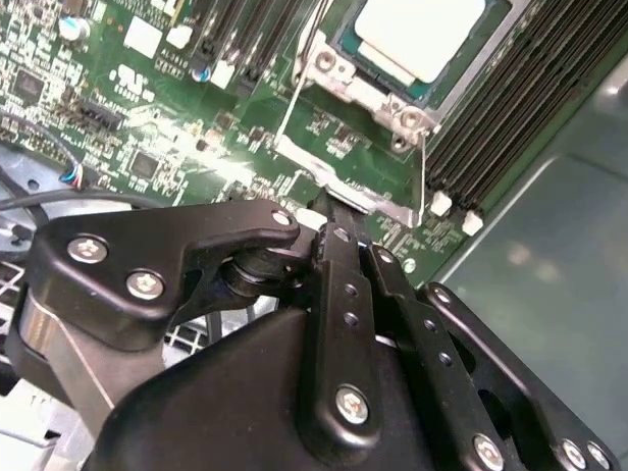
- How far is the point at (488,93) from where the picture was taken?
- ~0.188m.
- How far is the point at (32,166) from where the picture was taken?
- ~0.207m.
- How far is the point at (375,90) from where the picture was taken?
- ~0.181m.
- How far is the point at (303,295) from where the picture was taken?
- ~0.100m.
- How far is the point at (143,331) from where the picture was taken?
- ~0.066m.
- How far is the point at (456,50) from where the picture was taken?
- ~0.172m.
